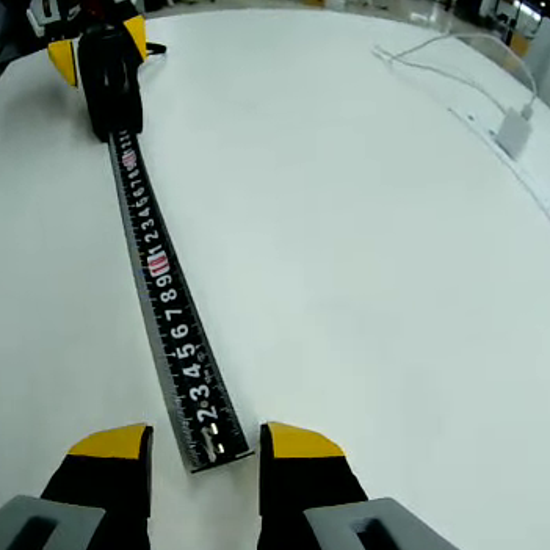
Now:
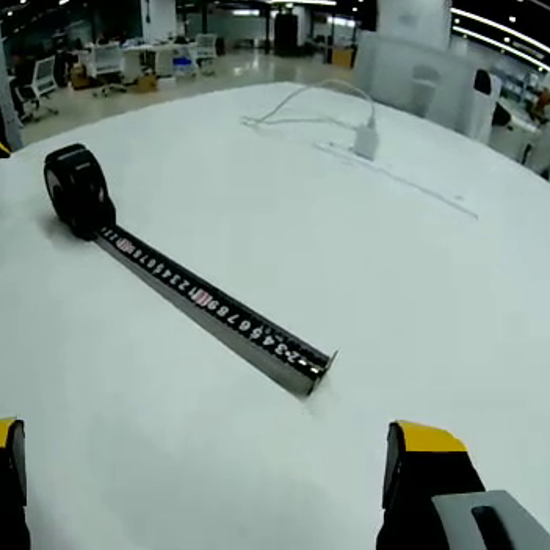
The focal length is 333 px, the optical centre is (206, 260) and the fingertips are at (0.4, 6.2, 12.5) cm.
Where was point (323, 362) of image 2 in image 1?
[236, 445]
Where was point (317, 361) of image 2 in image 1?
[229, 440]
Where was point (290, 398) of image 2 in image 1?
[179, 468]
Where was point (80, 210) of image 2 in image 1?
[101, 102]
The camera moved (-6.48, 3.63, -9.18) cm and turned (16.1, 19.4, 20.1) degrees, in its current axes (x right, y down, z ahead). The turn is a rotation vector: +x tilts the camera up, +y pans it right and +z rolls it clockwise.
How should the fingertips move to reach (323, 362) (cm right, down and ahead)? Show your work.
In image 1: (236, 445)
Lens distortion: large, but it mostly cancels out here
Corrected for the turn = (236, 445) rotated by (-16.1, -19.4, -20.1) degrees = (213, 583)
Shift in y = 583 − 362 = 221 px
Pixels from centre = 583 − 260 = 323 px
Depth = (focal length × move down − pixels from centre × move ahead) ÷ shift = (333 × 3.63 − 323 × (-9.18)) ÷ 221 = (1208.79 − (-2965.14)) ÷ 221 = 4173.93 ÷ 221 = 18.9 cm
Right of the camera ≈ 7.2 cm
Down from the camera ≈ 6.3 cm
From the fingertips = (right, down, depth) − fingertips = (7.2, 6.3, 18.9) − (0.4, 6.2, 12.5) = (6.8, 0.1, 6.4) cm
Between the fingers? no
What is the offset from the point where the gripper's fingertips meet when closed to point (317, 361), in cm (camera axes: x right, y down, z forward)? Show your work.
In image 1: (229, 440)
Lens distortion: large, but it mostly cancels out here
Corrected for the turn = (229, 440) rotated by (-16.1, -19.4, -20.1) degrees = (203, 582)
Shift in y = 582 − 361 = 221 px
Pixels from centre = 582 − 260 = 322 px
Depth = (focal length × move down − pixels from centre × move ahead) ÷ shift = (333 × 3.63 − 322 × (-9.18)) ÷ 221 = (1208.79 − (-2955.96)) ÷ 221 = 4164.75 ÷ 221 = 18.8 cm
Right of the camera ≈ 6.8 cm
Down from the camera ≈ 6.2 cm
From the fingertips = (right, down, depth) − fingertips = (6.8, 6.2, 18.8) − (0.4, 6.2, 12.5) = (6.4, 0.0, 6.3) cm
Between the fingers? no
